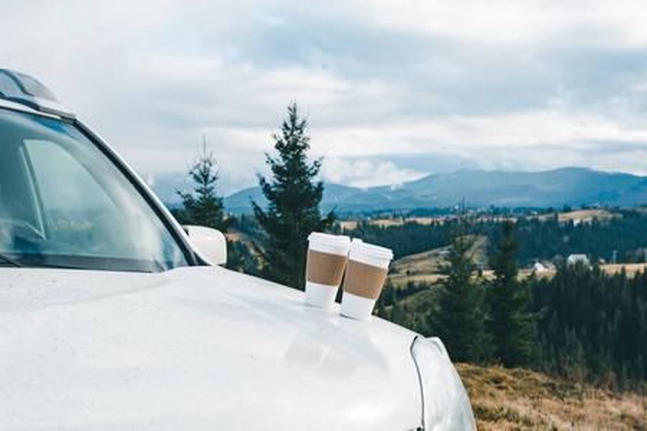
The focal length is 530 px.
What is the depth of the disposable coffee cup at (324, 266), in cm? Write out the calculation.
Endpoints: (330, 234), (320, 308)
Actual size ≈ 28.4 cm
Size in pixels = √((330 − 320)² + (308 − 234)²) = 75 px
Distance from the camera = focal length × actual size / size in pixels = 530 × 28.4 / 75 = 200.7 cm
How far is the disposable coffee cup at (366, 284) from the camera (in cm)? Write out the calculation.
Endpoints: (373, 244), (351, 318)
Actual size ≈ 27.9 cm
Size in pixels = √((373 − 351)² + (318 − 244)²) = 77 px
Distance from the camera = focal length × actual size / size in pixels = 530 × 27.9 / 77 = 192.0 cm
